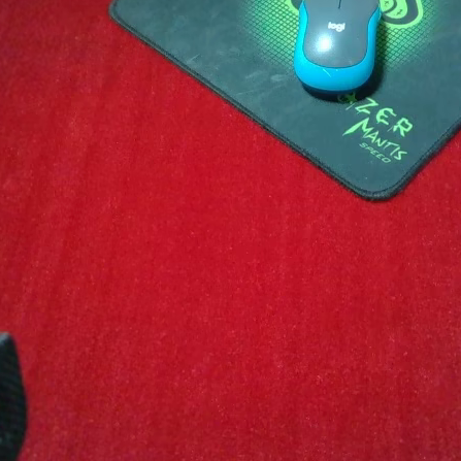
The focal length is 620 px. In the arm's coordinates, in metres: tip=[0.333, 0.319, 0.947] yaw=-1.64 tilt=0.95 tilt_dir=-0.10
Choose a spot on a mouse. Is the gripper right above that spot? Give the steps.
Mouse: at (338, 20)
Going straight down, the gripper lands: below the picture
Offset right in the picture ≈ 0.061 m
Offset up in the picture ≈ 0.294 m
Picture right, in the arm's axes = (cos(yaw), sin(yaw)) = (cos(-1.64), sin(-1.64)) = (-0.069, -0.998)
Picture up, in the arm's axes = (-sin(yaw), cos(yaw)) = (0.998, -0.069)
Move = offset right · picture right + offset up · picture up = 0.061 · (-0.069, -0.998) + 0.294 · (0.998, -0.069) = (0.289, -0.081) m
Target = tip + move = (0.333, 0.319) + (0.289, -0.081) = (0.622, 0.238) m
Distance to move = √(0.289² + (-0.081)²) = 0.300 m
Lined up (within 0.02 m)? 0.300 ≥ 0.02, so no
